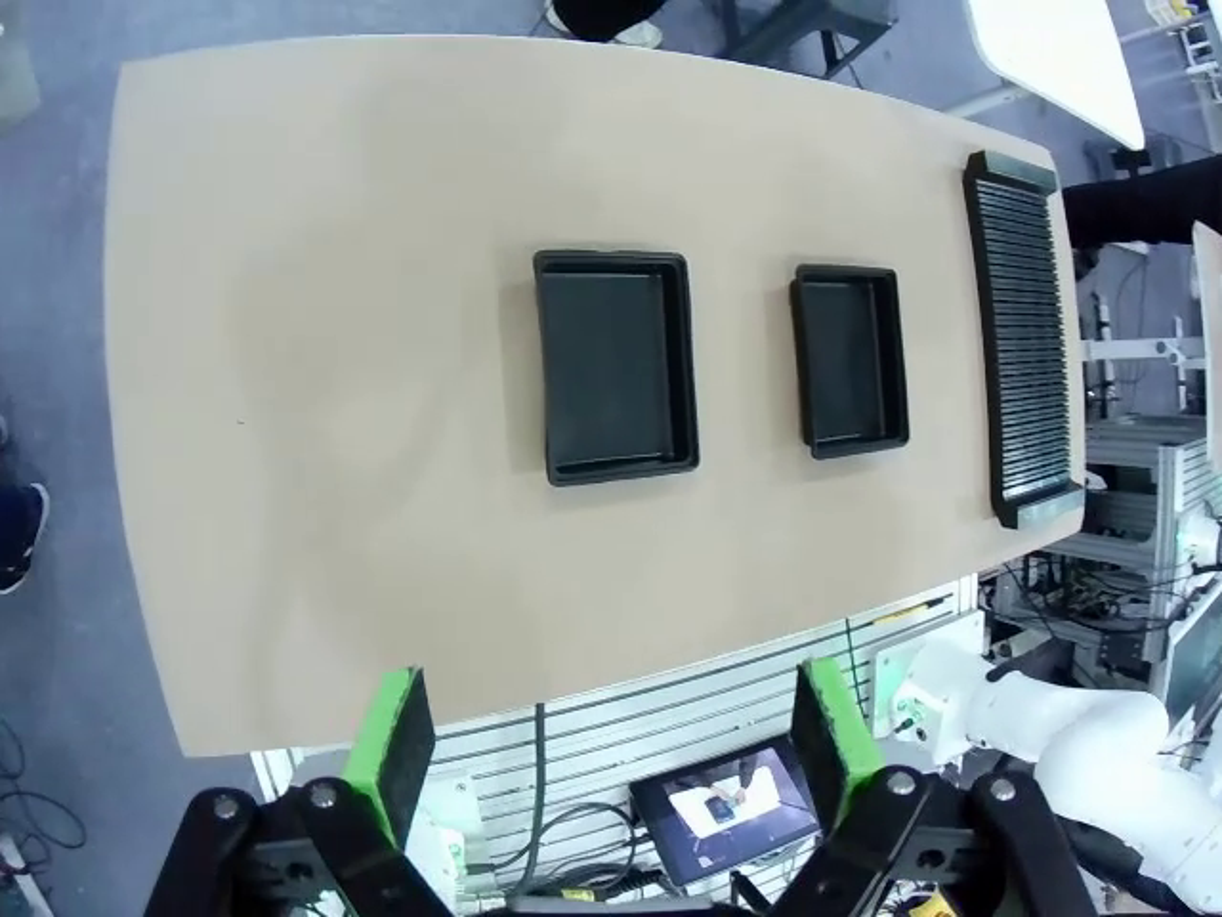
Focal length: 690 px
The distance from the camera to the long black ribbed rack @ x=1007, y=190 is 29.5 inches.
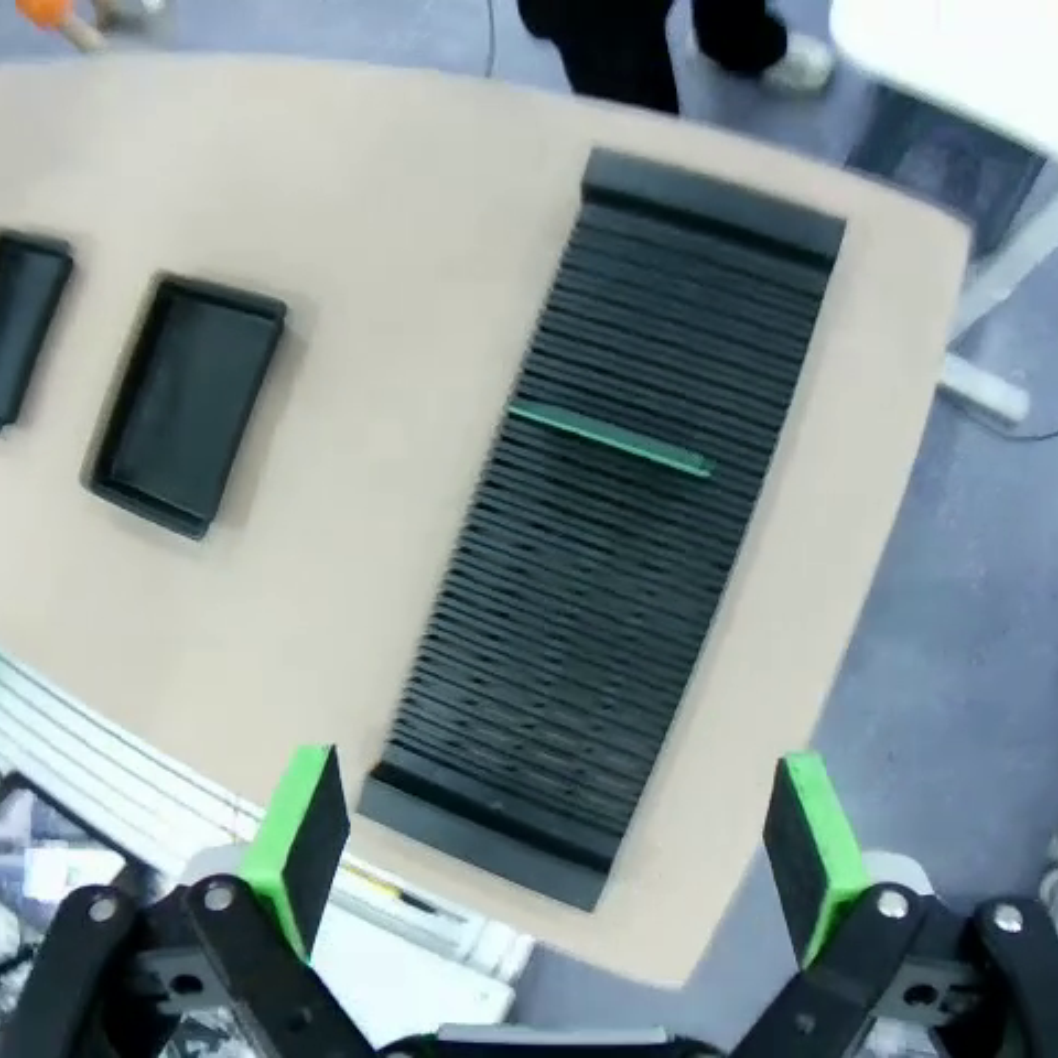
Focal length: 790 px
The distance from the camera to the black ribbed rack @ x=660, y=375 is 19.9 inches.
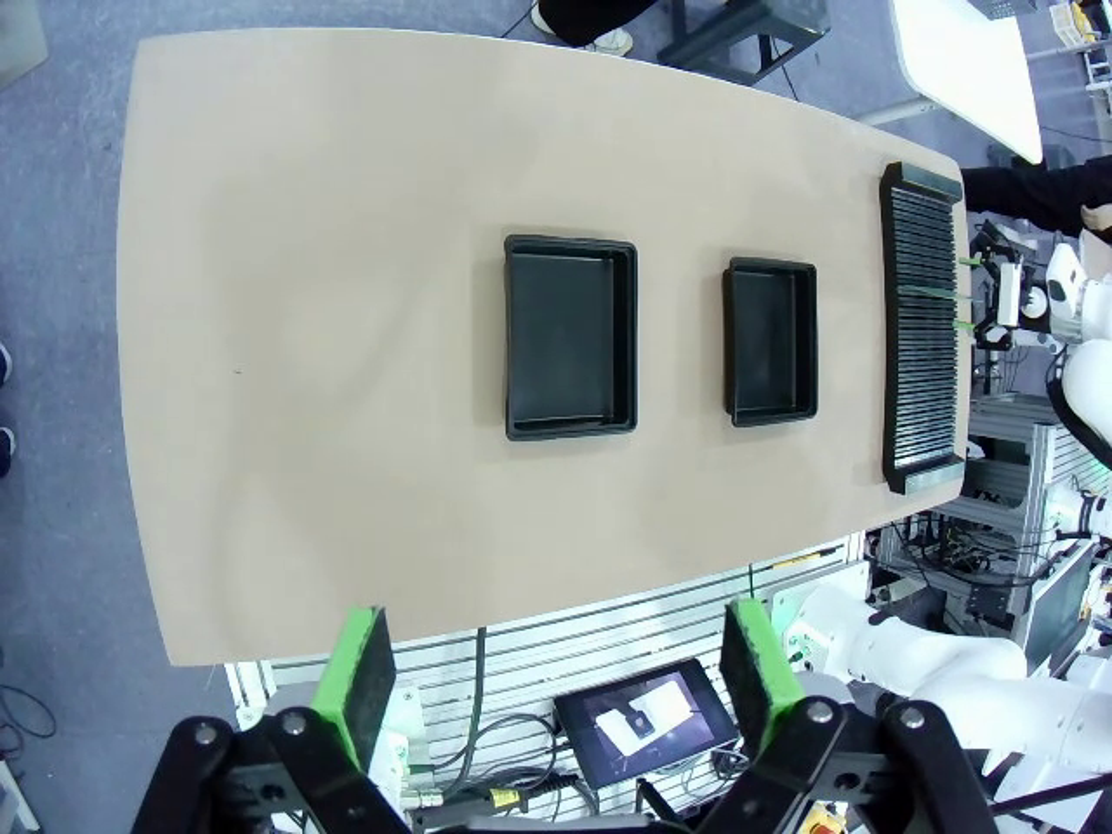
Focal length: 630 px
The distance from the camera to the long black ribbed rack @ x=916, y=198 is 30.8 inches.
